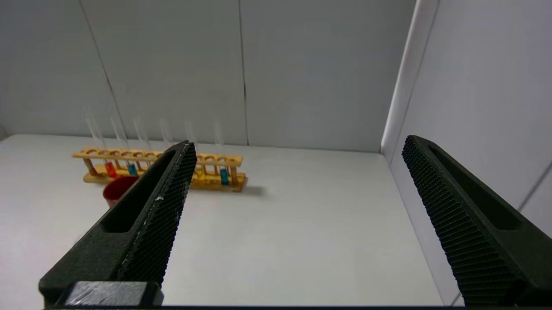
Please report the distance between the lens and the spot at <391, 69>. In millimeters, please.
The depth is 704 millimeters.
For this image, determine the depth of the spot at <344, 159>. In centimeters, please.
Maybe 81.0 centimeters.
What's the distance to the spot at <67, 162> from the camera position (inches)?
The spot at <67, 162> sits about 31.0 inches away.
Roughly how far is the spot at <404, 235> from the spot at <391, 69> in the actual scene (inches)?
They're about 15.9 inches apart.
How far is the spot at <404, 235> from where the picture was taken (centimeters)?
58.4 centimeters or so.
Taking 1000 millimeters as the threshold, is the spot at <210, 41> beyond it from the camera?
no
